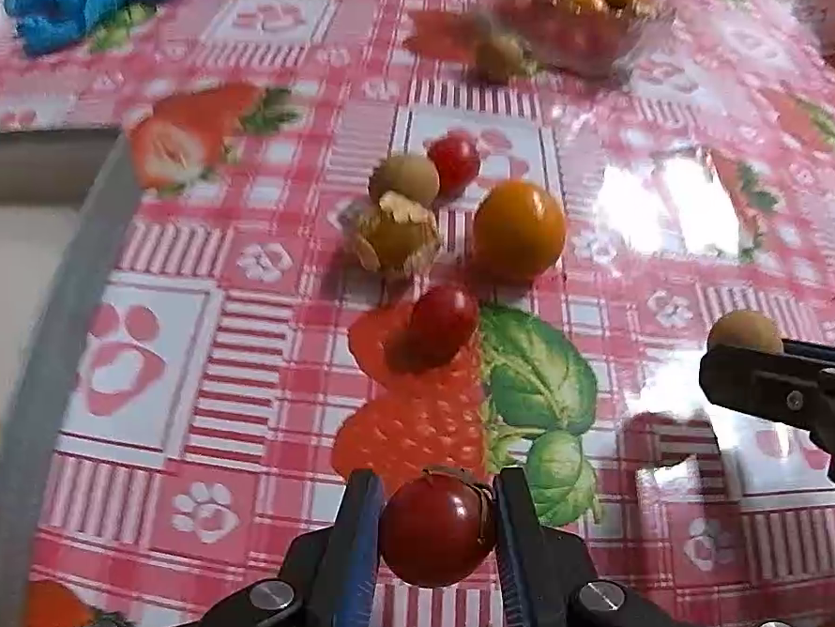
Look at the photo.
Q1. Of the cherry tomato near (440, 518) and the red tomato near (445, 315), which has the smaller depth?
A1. The cherry tomato.

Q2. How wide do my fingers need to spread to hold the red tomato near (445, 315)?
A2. 2.1 cm.

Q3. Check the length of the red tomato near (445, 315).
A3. 2.9 cm.

